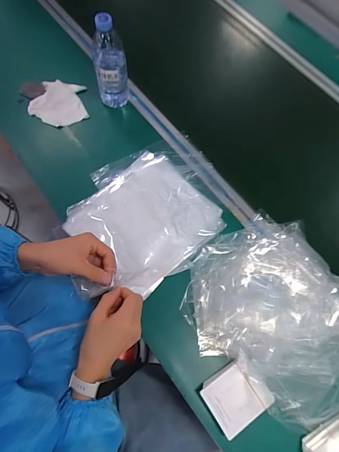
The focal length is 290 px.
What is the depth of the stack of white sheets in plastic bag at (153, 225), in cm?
60.7
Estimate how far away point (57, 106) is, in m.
0.69
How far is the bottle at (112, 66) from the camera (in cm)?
63.2
